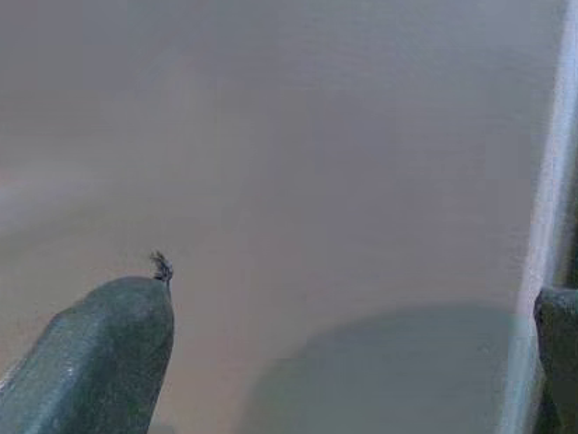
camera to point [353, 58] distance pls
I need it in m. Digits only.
0.22
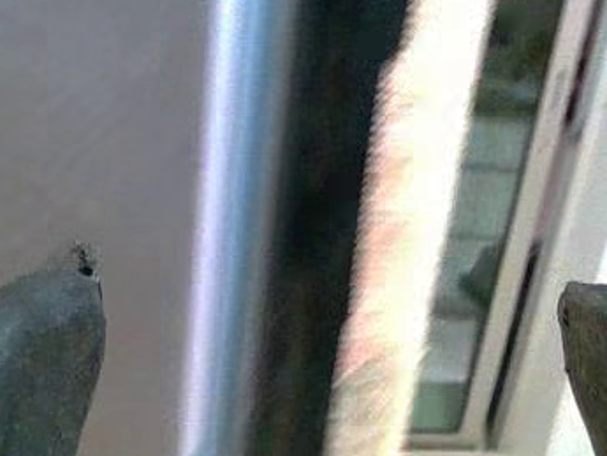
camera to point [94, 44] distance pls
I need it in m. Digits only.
0.10
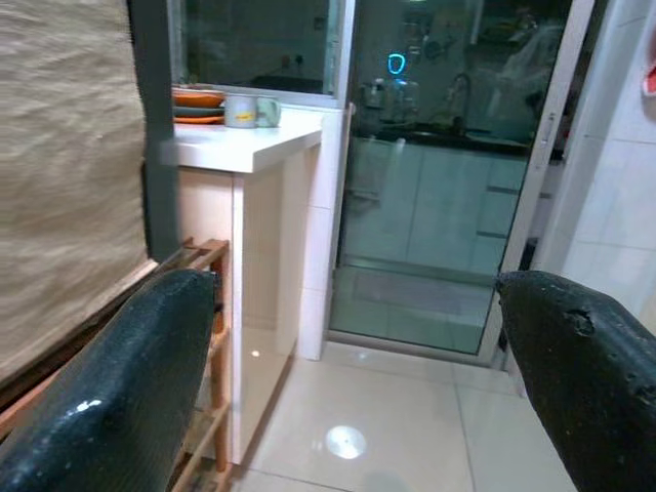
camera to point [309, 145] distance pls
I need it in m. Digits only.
1.00
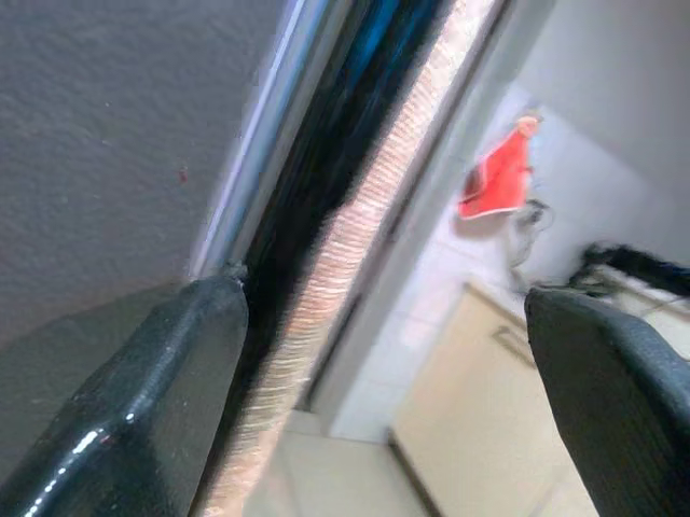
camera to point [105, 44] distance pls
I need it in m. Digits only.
0.08
